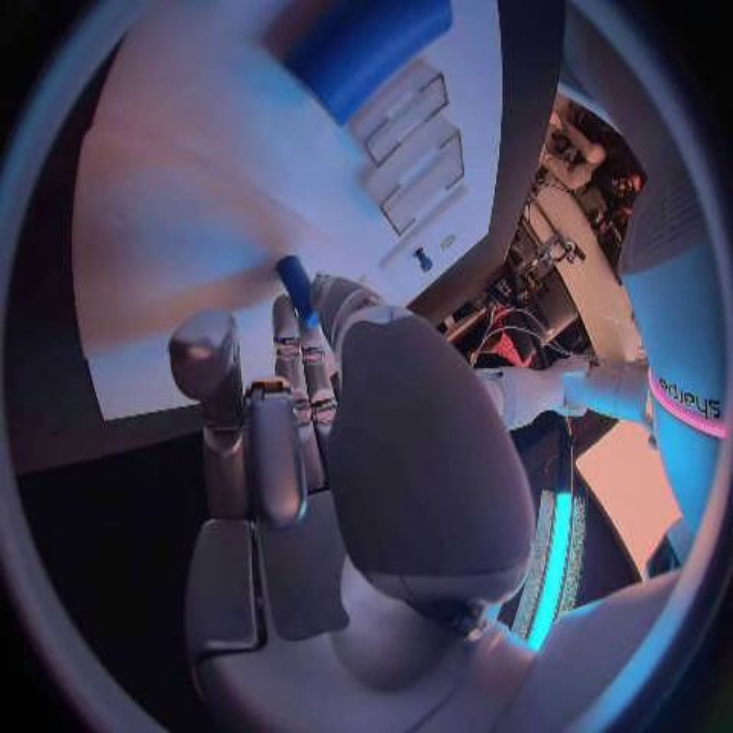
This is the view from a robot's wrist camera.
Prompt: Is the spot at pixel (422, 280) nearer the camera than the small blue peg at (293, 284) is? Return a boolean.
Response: False

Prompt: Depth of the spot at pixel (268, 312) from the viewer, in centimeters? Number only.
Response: 15.9

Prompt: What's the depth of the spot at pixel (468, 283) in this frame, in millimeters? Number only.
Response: 472

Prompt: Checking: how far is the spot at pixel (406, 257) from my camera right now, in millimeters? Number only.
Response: 209

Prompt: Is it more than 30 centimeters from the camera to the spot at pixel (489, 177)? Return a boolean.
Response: False

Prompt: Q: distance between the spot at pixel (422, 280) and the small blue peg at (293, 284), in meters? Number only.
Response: 0.222

